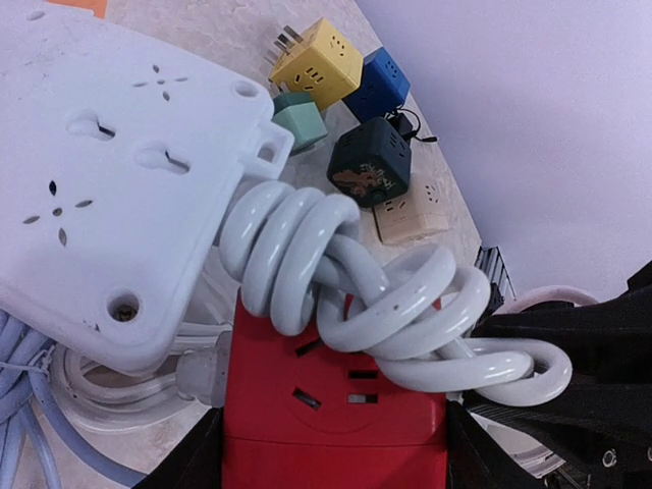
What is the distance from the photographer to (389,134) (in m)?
0.311

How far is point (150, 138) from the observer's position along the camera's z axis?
0.232 ft

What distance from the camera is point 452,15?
49.6 cm

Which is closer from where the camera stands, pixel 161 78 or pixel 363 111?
pixel 161 78

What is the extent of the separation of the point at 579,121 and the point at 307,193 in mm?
618

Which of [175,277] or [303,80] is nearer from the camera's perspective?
[175,277]

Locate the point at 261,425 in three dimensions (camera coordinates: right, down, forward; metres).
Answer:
(-0.016, 0.044, 0.080)

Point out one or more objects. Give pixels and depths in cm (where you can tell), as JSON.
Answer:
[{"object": "red socket cube", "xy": [337, 409], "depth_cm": 8.2}, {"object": "thick white coiled cable", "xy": [346, 275]}, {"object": "big white power strip", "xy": [112, 173], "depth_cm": 6.5}]

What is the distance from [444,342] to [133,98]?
89mm

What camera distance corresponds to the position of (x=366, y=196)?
32.9 cm

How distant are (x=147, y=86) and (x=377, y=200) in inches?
10.64

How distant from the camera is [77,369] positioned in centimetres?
11.8

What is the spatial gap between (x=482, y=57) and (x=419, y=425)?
605 millimetres

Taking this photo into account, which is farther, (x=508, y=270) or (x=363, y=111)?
(x=508, y=270)

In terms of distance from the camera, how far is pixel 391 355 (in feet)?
0.229

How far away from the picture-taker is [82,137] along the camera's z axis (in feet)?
0.212

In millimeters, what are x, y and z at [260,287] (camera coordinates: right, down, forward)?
(-13, 8, 71)

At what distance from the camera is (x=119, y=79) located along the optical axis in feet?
0.241
